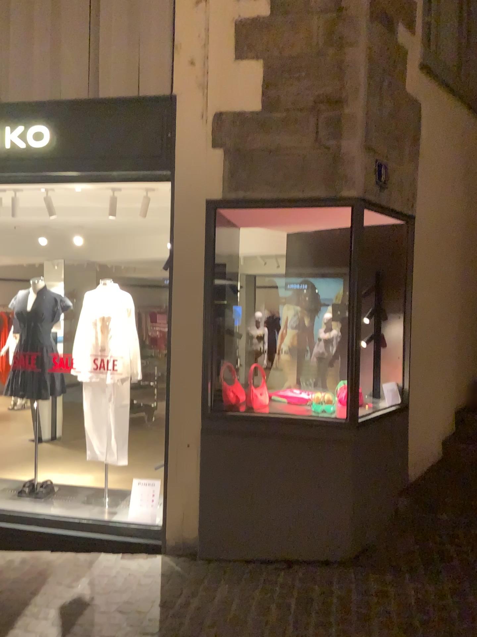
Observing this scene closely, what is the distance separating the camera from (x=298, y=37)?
11.0 ft

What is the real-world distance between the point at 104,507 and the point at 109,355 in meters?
1.13

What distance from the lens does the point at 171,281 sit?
362cm

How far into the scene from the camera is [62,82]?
405cm

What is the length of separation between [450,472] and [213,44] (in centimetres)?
363

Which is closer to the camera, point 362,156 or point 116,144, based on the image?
point 362,156

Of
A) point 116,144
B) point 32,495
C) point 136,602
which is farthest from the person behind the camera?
point 32,495

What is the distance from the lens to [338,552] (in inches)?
131

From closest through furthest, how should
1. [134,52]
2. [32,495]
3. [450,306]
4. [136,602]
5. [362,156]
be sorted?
[136,602], [362,156], [134,52], [32,495], [450,306]

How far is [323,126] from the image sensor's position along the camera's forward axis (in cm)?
336

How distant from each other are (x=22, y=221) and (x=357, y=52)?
9.34ft

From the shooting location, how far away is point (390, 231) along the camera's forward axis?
3.99 meters

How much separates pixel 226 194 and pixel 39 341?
187 centimetres

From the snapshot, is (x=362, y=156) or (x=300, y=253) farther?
(x=300, y=253)

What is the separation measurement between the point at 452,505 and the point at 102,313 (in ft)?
9.60

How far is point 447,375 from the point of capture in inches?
183

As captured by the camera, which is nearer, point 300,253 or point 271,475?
point 271,475

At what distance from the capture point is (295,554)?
3.35m

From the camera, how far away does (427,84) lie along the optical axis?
13.8 feet

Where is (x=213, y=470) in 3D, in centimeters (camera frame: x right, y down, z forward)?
(-16, 106, 354)

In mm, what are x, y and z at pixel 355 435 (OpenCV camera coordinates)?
(761, 800, 3428)

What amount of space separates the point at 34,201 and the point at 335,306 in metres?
2.49

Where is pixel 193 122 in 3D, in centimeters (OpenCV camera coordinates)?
(-29, -126, 353)
